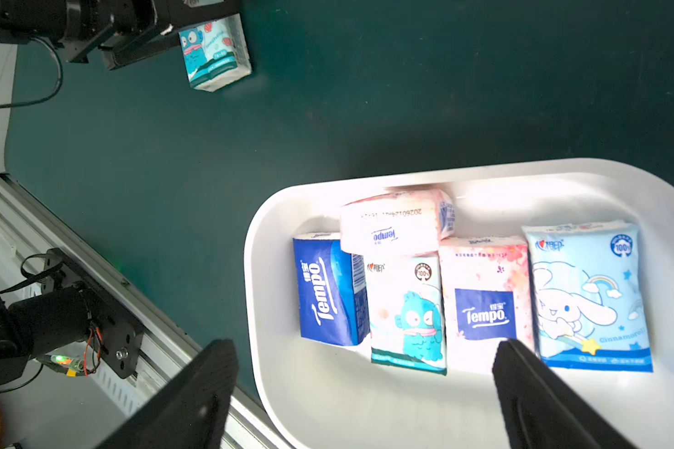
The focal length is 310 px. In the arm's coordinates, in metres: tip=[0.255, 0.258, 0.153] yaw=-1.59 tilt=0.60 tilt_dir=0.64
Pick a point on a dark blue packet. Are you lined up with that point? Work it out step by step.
Dark blue packet: at (328, 293)
Spot straight below the gripper: (428, 275)
Offset right in the image ≈ -0.071 m
Offset up in the image ≈ -0.019 m
Image right, in the arm's axes = (cos(yaw), sin(yaw)) = (cos(-1.59), sin(-1.59)) = (-0.019, -1.000)
Image up, in the arm's axes = (-sin(yaw), cos(yaw)) = (1.000, -0.019)
Move = offset right × image right + offset up × image up = -0.071 × (-0.019, -1.000) + (-0.019) × (1.000, -0.019) = (-0.018, 0.071) m
Target = tip + move = (0.255, 0.258) + (-0.018, 0.071) = (0.237, 0.329) m
Distance to move = √((-0.018)² + 0.071²) = 0.073 m
Lined up (within 0.02 m)? 0.073 ≥ 0.02, so no
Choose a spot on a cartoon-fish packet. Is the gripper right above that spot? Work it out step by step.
Cartoon-fish packet: at (409, 312)
Spot straight below the gripper: (428, 275)
Offset right in the image ≈ -0.012 m
Offset up in the image ≈ -0.024 m
Image right, in the arm's axes = (cos(yaw), sin(yaw)) = (cos(-1.59), sin(-1.59)) = (-0.019, -1.000)
Image up, in the arm's axes = (-sin(yaw), cos(yaw)) = (1.000, -0.019)
Move = offset right × image right + offset up × image up = -0.012 × (-0.019, -1.000) + (-0.024) × (1.000, -0.019) = (-0.024, 0.012) m
Target = tip + move = (0.255, 0.258) + (-0.024, 0.012) = (0.231, 0.270) m
Distance to move = √((-0.024)² + 0.012²) = 0.027 m
Lined up (within 0.02 m)? 0.027 ≥ 0.02, so no
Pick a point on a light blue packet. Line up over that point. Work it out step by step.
Light blue packet: at (589, 293)
Spot straight below the gripper: (428, 275)
Offset right in the image ≈ 0.086 m
Offset up in the image ≈ 0.000 m
Image right, in the arm's axes = (cos(yaw), sin(yaw)) = (cos(-1.59), sin(-1.59)) = (-0.019, -1.000)
Image up, in the arm's axes = (-sin(yaw), cos(yaw)) = (1.000, -0.019)
Move = offset right × image right + offset up × image up = 0.086 × (-0.019, -1.000) + 0.000 × (1.000, -0.019) = (-0.002, -0.086) m
Target = tip + move = (0.255, 0.258) + (-0.002, -0.086) = (0.253, 0.172) m
Distance to move = √((-0.002)² + (-0.086)²) = 0.086 m
Lined up to begin with (within 0.02 m)? 0.086 ≥ 0.02, so no
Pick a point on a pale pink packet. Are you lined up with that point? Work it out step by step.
Pale pink packet: at (395, 221)
Spot straight below the gripper: (428, 275)
Offset right in the image ≈ -0.011 m
Offset up in the image ≈ 0.036 m
Image right, in the arm's axes = (cos(yaw), sin(yaw)) = (cos(-1.59), sin(-1.59)) = (-0.019, -1.000)
Image up, in the arm's axes = (-sin(yaw), cos(yaw)) = (1.000, -0.019)
Move = offset right × image right + offset up × image up = -0.011 × (-0.019, -1.000) + 0.036 × (1.000, -0.019) = (0.036, 0.010) m
Target = tip + move = (0.255, 0.258) + (0.036, 0.010) = (0.291, 0.268) m
Distance to move = √(0.036² + 0.010²) = 0.037 m
Lined up (within 0.02 m)? 0.037 ≥ 0.02, so no
